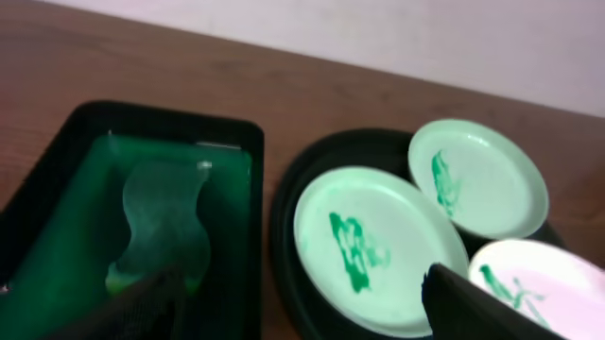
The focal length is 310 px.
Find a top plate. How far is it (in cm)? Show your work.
Pixel: (475, 174)
Edge pixels: (425, 127), (535, 231)
Size in the image = √((535 − 425)² + (231 − 127)²) = 151 px
True size ≈ 18.6 cm
Distance from the camera = focal length × true size / size in the image = 310 × 18.6 / 151 = 38.2 cm
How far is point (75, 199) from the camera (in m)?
0.278
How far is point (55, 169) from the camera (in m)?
0.269
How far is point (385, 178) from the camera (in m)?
0.370
